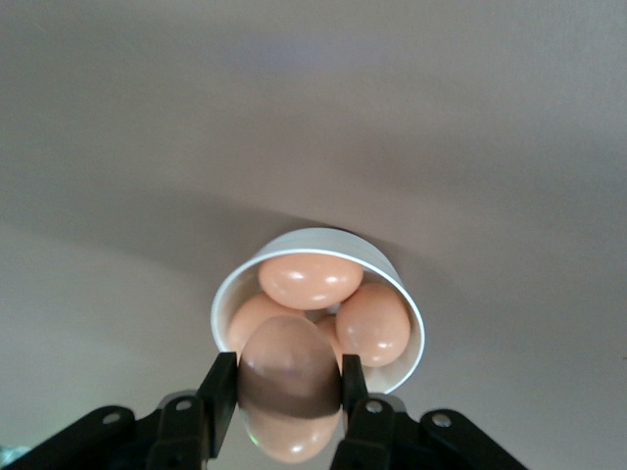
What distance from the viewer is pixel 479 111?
187 mm

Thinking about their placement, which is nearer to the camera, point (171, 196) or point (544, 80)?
point (544, 80)

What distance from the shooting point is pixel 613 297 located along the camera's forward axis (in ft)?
0.751

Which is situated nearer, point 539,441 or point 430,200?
point 430,200

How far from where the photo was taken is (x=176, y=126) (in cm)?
21.1

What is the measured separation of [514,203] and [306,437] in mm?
162

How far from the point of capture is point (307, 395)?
0.451 feet

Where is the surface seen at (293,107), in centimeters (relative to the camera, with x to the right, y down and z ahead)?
(-1.2, -6.8, 19.8)

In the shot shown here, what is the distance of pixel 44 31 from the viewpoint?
7.65 inches

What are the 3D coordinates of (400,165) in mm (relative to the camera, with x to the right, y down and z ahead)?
(46, -38, 205)

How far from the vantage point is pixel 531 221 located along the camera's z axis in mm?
212

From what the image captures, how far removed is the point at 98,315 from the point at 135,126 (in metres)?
0.164

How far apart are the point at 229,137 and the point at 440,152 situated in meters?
0.114

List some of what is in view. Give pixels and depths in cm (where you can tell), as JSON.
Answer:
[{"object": "bowl", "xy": [409, 304]}, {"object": "egg", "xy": [290, 378], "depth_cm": 13.7}]

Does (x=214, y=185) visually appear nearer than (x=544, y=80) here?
No

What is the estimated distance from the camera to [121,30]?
0.621ft

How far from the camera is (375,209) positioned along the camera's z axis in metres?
0.220

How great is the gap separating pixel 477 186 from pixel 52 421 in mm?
451
